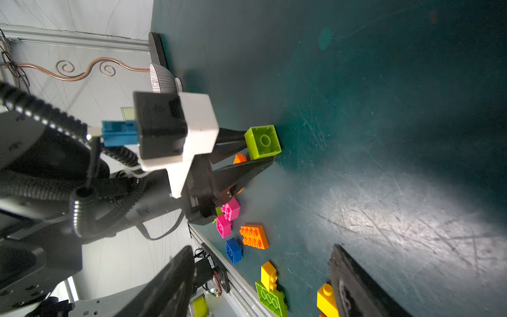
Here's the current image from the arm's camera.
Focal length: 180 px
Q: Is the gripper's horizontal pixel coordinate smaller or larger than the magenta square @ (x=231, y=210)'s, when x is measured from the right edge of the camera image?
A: smaller
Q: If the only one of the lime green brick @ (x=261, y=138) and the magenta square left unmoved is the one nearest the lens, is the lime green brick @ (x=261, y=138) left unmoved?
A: yes
